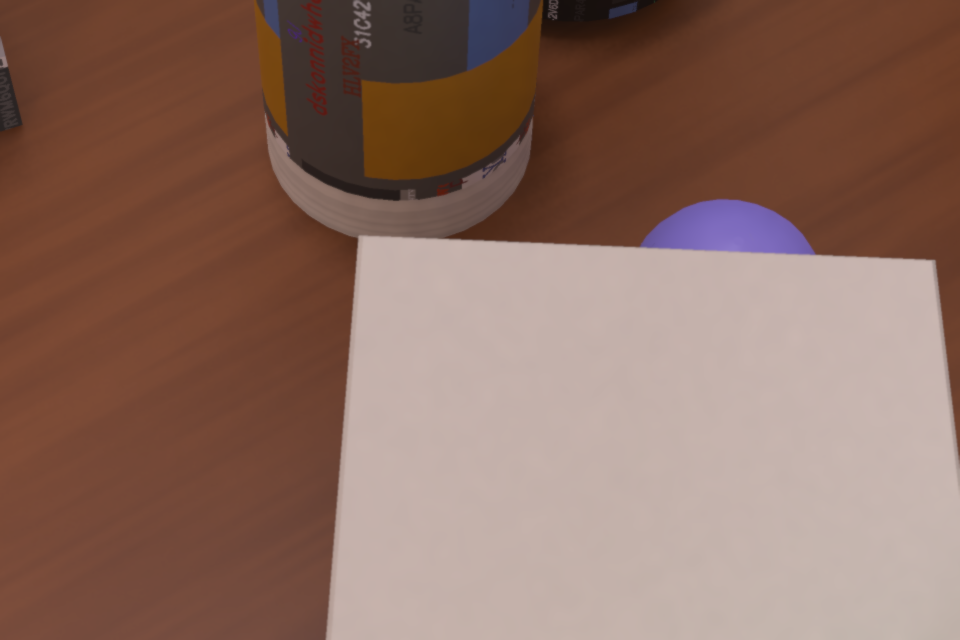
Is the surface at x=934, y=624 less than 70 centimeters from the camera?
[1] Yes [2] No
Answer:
[1] Yes
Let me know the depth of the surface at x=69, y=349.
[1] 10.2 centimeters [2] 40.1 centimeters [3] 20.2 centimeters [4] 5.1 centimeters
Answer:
[2] 40.1 centimeters
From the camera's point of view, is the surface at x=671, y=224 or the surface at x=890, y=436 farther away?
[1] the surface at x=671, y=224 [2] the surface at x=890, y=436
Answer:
[1] the surface at x=671, y=224
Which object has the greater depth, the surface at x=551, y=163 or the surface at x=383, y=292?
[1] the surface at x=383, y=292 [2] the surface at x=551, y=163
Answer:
[2] the surface at x=551, y=163
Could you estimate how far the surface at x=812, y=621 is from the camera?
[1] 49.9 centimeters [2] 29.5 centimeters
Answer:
[2] 29.5 centimeters
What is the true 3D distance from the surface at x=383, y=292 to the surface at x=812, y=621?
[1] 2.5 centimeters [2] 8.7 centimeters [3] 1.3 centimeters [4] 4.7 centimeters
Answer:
[2] 8.7 centimeters
